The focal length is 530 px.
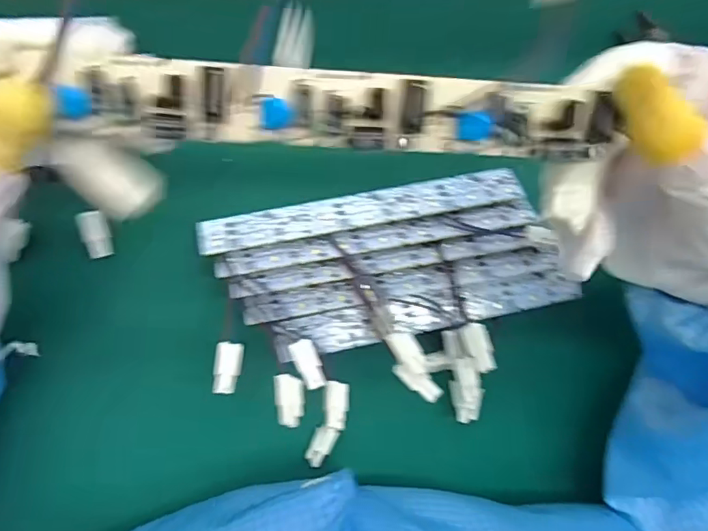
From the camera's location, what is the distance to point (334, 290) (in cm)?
31.3

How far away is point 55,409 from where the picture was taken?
11.94 inches

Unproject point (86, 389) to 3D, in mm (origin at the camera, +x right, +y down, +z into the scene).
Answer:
(-160, 74, 308)

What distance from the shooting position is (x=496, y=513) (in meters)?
0.296

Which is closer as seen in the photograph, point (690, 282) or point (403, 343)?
point (690, 282)

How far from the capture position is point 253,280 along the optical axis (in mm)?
303

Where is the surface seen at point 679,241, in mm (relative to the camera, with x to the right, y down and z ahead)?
(124, -9, 206)

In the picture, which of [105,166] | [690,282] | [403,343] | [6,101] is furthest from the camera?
[403,343]

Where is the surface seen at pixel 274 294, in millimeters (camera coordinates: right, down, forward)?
(-47, 17, 310)

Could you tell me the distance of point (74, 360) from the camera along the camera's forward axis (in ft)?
0.999

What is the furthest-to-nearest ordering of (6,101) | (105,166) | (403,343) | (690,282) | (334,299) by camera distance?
(334,299) > (403,343) > (690,282) > (105,166) > (6,101)

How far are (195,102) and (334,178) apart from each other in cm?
21.0

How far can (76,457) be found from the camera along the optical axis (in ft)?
1.013

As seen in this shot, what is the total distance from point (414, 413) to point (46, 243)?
24.4 cm

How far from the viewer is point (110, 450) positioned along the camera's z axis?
313mm

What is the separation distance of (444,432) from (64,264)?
25.1cm

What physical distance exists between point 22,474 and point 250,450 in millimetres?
132

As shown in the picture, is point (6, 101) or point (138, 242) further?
point (138, 242)

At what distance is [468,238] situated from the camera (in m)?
0.325

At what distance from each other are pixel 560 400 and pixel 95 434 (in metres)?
0.287

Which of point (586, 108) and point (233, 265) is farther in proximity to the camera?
point (233, 265)

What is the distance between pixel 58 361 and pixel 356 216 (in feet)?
0.636

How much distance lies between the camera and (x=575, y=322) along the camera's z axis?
13.40 inches
